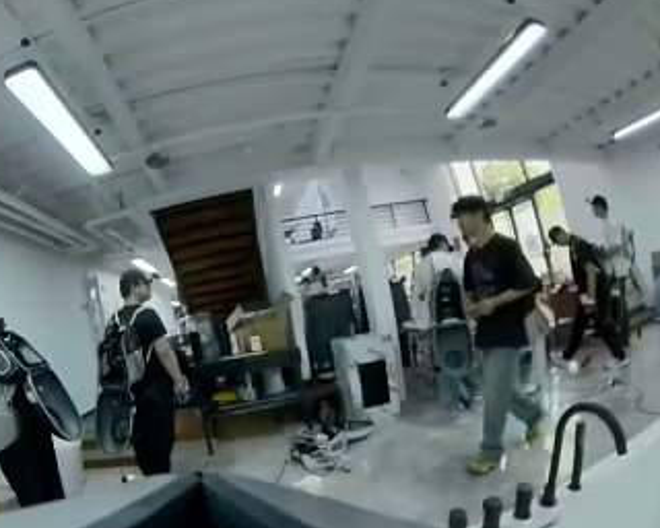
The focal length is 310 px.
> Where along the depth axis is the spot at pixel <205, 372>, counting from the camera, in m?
2.52 m.
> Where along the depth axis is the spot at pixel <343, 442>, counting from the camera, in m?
2.30 m.
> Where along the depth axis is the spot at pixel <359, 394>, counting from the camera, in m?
2.83 m.
